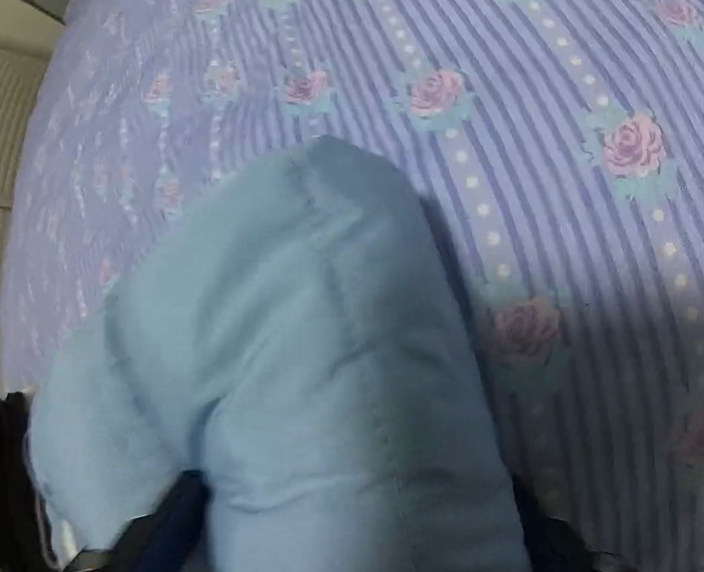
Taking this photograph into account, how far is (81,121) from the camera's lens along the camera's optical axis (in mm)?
379

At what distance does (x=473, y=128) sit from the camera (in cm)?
12.7

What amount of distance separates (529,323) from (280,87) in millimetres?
152

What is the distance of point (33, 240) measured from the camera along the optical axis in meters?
0.449

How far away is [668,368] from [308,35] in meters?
0.199

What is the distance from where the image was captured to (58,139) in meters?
0.442

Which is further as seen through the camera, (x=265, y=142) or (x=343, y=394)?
(x=265, y=142)

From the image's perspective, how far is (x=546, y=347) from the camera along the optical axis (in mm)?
107

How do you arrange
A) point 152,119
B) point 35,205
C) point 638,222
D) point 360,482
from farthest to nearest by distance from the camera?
point 35,205 > point 152,119 > point 638,222 > point 360,482

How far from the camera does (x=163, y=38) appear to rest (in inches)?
10.74

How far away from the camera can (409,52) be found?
0.145 meters

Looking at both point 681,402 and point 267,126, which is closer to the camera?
point 681,402

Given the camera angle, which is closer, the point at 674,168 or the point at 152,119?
the point at 674,168

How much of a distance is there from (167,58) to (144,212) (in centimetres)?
12.9

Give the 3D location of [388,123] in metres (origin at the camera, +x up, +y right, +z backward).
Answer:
(0.060, 0.013, -0.144)

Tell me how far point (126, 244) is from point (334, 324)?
0.227m

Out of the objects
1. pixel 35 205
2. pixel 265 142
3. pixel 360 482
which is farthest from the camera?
pixel 35 205

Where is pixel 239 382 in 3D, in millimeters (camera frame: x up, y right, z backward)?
(-22, -26, -91)

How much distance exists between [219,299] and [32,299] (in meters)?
0.499

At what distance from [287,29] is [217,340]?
0.570ft

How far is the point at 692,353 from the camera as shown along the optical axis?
83 mm

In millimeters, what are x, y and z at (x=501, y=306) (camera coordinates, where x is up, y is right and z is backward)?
(-5, 44, -116)

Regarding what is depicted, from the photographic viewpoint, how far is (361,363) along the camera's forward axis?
82 millimetres
